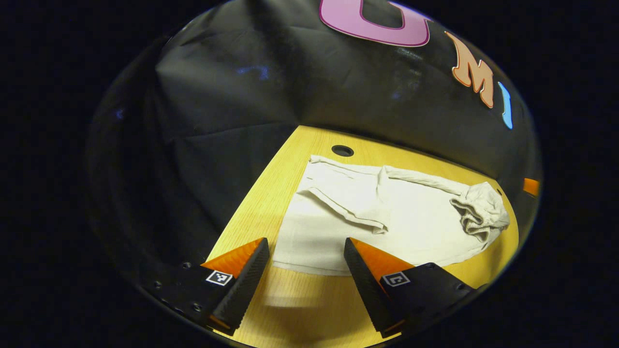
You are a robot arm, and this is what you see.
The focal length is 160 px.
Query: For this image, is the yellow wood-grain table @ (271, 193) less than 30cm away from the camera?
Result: Yes.
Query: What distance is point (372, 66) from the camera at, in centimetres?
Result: About 26cm.
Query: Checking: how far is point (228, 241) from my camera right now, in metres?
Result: About 0.14m.
